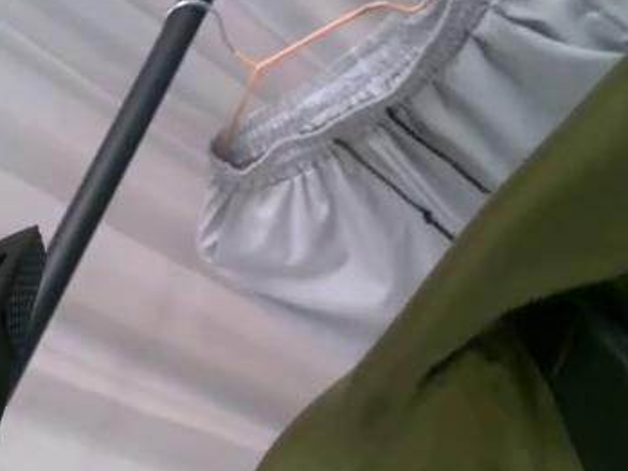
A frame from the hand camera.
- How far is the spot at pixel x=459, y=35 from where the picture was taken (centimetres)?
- About 46.5 centimetres
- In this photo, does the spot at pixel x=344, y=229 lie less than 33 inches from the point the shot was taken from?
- Yes
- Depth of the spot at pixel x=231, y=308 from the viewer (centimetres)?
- About 122.1 centimetres
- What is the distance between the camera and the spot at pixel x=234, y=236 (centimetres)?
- About 61.2 centimetres
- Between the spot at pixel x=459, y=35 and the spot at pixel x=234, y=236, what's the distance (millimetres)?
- About 283 millimetres
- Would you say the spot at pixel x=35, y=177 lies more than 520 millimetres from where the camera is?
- Yes
